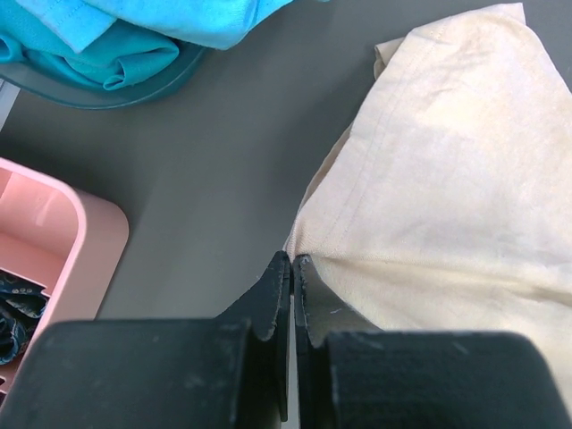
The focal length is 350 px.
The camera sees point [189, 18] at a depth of 17 cm.
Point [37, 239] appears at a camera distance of 27 cm.
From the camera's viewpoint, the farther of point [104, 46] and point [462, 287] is point [462, 287].
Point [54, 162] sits 28 cm from the camera.
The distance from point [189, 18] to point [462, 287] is 24 cm.
